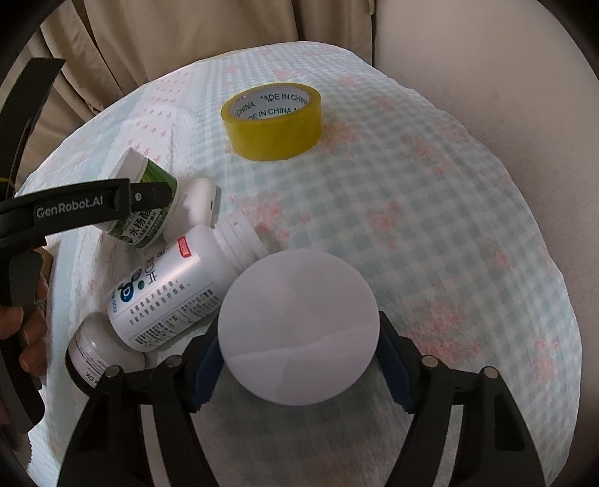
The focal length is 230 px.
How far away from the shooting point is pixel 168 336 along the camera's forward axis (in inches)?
4.76

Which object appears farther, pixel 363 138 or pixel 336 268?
pixel 363 138

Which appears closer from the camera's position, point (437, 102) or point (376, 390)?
point (376, 390)

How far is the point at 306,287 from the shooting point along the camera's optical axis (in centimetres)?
9.4

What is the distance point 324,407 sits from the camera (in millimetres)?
107

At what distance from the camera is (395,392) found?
72mm

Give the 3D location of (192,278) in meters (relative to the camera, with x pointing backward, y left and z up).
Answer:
(-0.116, 0.060, -0.014)

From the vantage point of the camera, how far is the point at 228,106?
191mm

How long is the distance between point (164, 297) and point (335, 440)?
127mm

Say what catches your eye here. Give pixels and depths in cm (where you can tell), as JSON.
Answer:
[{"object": "round white tub", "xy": [296, 300], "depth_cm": 9.2}, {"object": "small bottle", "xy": [94, 356]}, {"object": "big white bottle", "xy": [168, 295], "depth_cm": 11.0}, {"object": "tape roll", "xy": [272, 135], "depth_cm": 17.0}]

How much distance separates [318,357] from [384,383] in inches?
2.37

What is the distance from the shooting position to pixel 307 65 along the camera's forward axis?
1.076ft

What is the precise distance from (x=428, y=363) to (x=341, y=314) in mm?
40

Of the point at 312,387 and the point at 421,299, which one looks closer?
the point at 312,387

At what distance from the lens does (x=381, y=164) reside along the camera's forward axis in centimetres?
18.3

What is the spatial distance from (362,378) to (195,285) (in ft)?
0.35

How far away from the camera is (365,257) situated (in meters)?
0.15

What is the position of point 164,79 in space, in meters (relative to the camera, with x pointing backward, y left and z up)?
(-0.412, 0.383, 0.489)
